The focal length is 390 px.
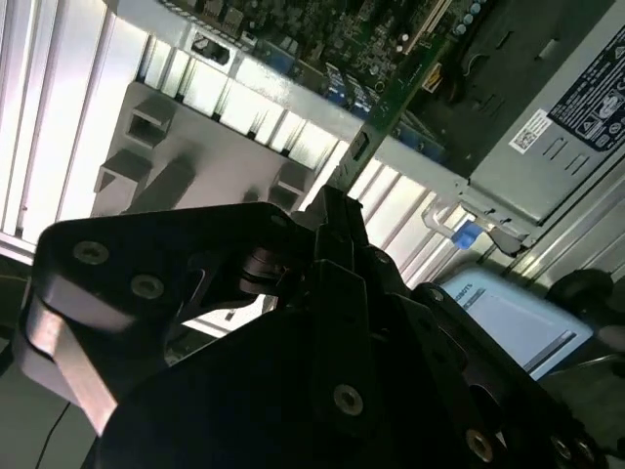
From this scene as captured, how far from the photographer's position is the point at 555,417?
90mm

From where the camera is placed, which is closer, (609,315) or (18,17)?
(18,17)

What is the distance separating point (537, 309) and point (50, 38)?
609 millimetres

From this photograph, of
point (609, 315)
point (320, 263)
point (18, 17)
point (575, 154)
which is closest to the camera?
point (320, 263)

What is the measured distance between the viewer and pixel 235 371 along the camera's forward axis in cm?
6.9

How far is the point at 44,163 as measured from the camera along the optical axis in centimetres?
42.1

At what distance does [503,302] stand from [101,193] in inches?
19.48

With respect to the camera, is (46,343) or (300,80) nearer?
(46,343)

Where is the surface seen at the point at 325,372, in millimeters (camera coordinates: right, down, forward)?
(3, 25, 69)

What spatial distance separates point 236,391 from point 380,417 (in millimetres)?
25

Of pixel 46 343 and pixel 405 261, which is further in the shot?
pixel 405 261

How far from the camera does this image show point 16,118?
1.298 feet

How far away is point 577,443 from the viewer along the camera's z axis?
0.282 ft

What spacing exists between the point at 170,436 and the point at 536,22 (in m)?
0.314

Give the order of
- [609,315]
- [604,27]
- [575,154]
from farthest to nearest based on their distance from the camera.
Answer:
[609,315]
[575,154]
[604,27]

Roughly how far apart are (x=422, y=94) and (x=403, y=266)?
0.704 ft

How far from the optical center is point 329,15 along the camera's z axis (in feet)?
1.079

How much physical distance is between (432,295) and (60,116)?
42.5cm

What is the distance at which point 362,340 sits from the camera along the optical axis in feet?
0.264

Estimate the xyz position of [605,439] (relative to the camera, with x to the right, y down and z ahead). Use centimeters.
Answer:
(159.3, 112.2, 207.1)

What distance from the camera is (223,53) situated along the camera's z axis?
0.208 m

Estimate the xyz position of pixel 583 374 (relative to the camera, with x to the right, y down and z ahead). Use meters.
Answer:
(1.288, 0.677, 1.809)

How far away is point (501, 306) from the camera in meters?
0.483
